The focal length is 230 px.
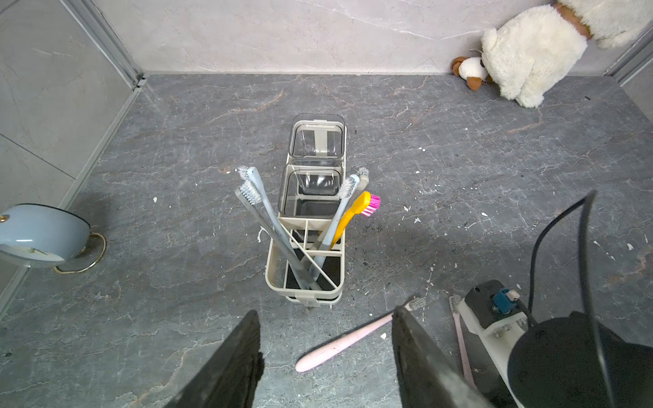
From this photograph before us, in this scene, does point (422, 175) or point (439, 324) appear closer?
point (439, 324)

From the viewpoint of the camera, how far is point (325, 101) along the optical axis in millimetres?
506

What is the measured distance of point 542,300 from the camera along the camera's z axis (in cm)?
31.4

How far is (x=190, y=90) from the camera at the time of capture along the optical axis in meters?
0.536

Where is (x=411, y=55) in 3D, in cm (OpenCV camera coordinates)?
(20.2, -31.0, 54.1)

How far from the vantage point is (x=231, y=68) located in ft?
1.939

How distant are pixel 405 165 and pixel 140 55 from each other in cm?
68.9

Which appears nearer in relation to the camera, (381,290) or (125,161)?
(381,290)

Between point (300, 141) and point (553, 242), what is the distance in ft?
1.361

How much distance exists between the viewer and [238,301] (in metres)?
0.323

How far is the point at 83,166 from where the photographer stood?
499 millimetres

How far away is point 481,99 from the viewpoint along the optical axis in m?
0.497

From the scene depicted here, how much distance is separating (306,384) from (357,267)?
14.8 centimetres

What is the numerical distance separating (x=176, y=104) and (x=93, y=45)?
223 millimetres

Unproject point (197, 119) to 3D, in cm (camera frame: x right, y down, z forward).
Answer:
(-27.6, -15.2, 49.1)

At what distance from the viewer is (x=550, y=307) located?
1.017 feet

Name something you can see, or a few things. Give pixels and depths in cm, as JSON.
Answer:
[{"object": "pink toothbrush", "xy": [338, 347], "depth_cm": 29.0}, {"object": "toothbrush holder", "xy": [269, 263], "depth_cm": 23.4}]

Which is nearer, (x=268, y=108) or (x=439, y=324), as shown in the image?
(x=439, y=324)
